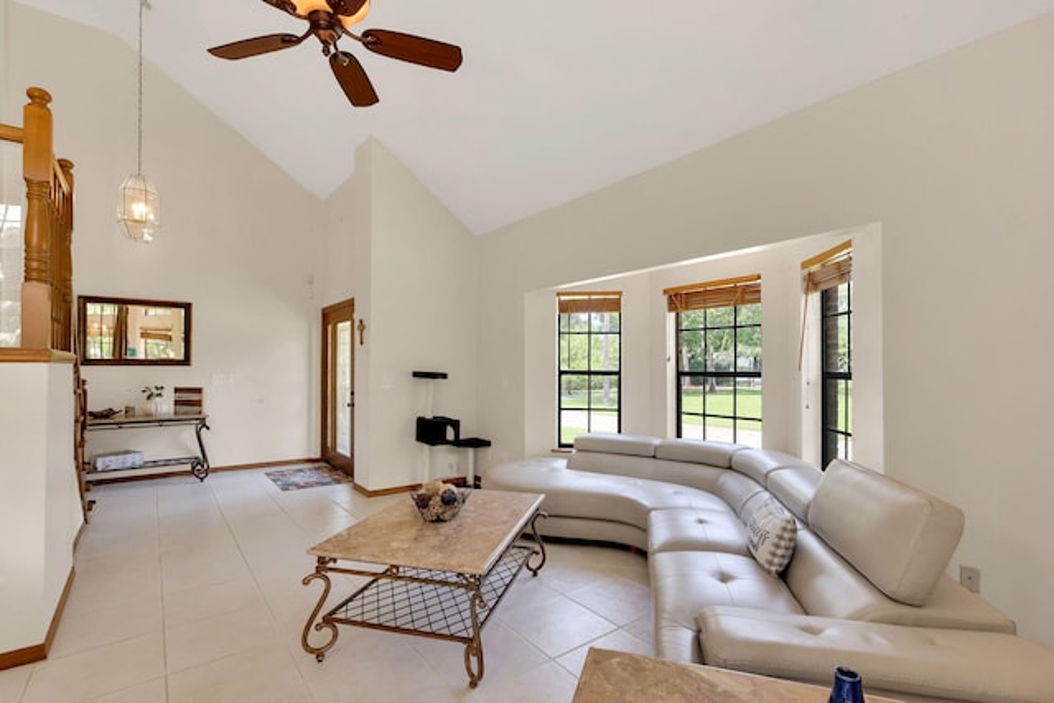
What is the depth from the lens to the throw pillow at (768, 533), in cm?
241.4
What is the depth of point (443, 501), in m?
2.707
